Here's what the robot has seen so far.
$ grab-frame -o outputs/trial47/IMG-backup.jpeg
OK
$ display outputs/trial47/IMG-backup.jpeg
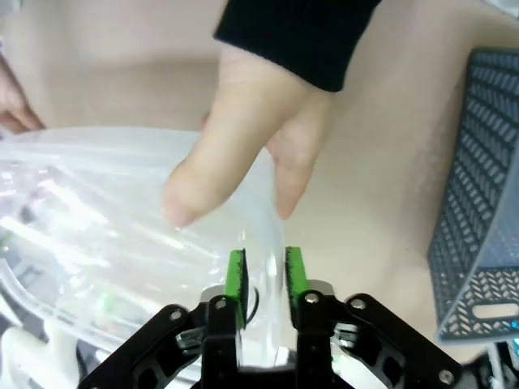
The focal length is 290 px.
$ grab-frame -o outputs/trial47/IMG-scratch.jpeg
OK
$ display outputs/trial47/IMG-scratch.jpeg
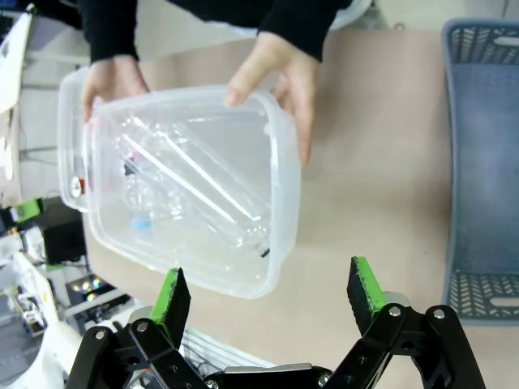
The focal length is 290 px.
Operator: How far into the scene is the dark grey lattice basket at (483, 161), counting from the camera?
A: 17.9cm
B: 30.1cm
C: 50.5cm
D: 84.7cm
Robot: B: 30.1cm
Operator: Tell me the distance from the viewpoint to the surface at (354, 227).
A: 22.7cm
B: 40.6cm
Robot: B: 40.6cm
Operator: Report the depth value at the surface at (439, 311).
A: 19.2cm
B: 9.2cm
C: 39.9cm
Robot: B: 9.2cm
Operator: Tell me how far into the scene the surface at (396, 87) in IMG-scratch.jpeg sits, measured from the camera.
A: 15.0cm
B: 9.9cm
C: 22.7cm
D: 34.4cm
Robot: D: 34.4cm
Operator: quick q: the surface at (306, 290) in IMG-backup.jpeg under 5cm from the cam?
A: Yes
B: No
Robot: B: No
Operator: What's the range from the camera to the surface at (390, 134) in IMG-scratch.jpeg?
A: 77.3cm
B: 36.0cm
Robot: B: 36.0cm
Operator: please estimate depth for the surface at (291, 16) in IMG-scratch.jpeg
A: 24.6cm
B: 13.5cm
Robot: A: 24.6cm
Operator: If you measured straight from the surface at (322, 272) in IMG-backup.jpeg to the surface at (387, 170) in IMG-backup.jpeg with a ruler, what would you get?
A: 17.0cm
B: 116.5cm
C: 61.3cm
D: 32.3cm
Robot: A: 17.0cm
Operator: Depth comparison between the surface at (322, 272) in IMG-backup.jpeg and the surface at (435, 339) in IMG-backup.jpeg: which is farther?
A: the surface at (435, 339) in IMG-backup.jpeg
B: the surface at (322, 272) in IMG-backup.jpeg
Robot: B: the surface at (322, 272) in IMG-backup.jpeg
